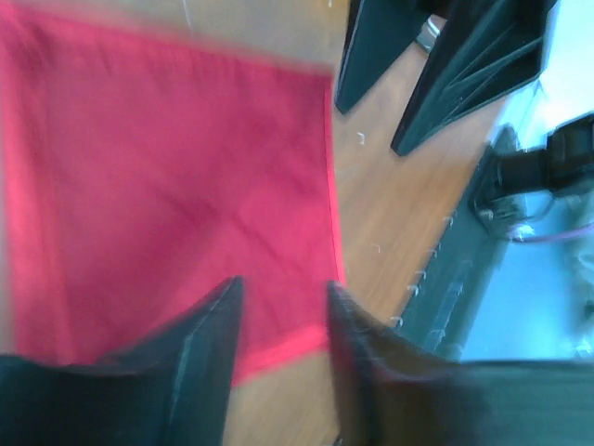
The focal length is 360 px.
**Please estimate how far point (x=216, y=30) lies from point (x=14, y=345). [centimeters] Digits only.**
24.6

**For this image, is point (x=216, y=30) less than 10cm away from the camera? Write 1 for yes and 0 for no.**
0

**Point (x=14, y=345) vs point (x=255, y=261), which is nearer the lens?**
point (x=14, y=345)

